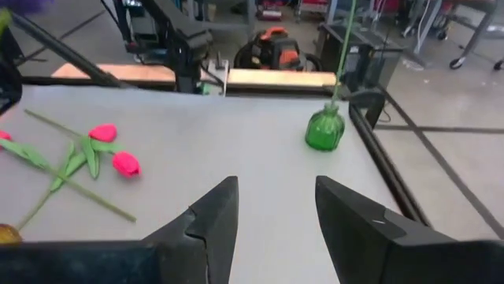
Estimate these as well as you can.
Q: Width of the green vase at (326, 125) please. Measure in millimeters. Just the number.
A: 64
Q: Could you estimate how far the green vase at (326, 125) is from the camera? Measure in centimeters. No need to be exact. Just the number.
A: 45
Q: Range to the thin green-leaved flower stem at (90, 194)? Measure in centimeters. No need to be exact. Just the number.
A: 37
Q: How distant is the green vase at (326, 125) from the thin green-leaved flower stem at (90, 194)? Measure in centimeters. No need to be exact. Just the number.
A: 39
